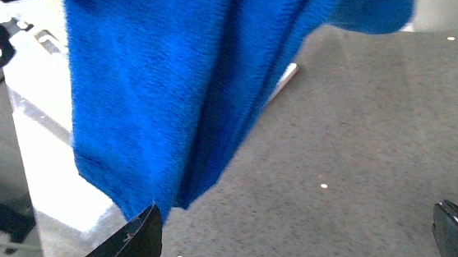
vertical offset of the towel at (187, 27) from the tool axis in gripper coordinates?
4.1 cm up
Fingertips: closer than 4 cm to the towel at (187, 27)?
No
